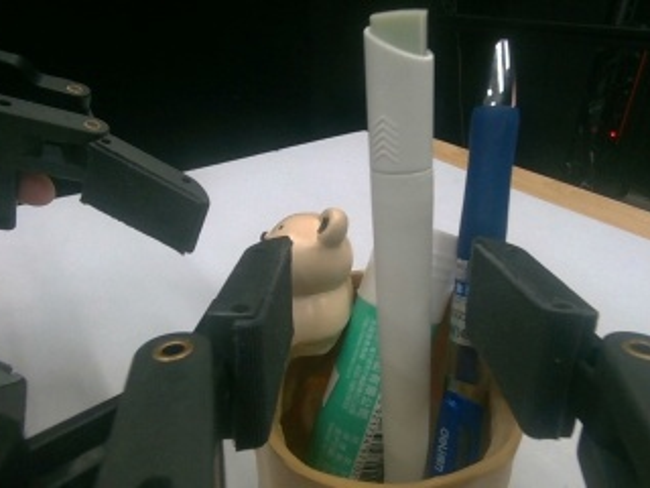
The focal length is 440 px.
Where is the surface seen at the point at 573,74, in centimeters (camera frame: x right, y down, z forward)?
(71.9, -49.1, 125.1)

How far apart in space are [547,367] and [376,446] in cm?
6.7

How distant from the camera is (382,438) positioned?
11.9 cm

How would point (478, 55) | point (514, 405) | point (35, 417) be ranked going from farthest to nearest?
1. point (478, 55)
2. point (35, 417)
3. point (514, 405)

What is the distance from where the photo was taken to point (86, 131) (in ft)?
0.444

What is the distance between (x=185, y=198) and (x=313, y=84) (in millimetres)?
1020

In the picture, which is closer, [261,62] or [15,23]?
[15,23]

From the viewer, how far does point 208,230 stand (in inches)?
12.91

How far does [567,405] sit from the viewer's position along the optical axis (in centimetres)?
7.2

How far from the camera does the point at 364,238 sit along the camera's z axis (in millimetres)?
319

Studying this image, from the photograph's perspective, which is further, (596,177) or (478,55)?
(596,177)

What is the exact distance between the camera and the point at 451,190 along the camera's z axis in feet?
1.286

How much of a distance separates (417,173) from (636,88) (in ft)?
6.678

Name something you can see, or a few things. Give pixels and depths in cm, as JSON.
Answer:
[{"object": "blue pen", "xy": [488, 173], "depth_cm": 10.6}, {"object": "tall white pen", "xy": [403, 253], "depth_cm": 9.2}]

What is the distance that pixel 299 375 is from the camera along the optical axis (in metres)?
0.132

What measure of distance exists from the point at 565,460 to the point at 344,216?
13.9 centimetres

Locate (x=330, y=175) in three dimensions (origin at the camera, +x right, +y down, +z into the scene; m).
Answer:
(0.005, -0.064, 0.417)

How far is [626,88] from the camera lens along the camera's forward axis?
5.470 ft
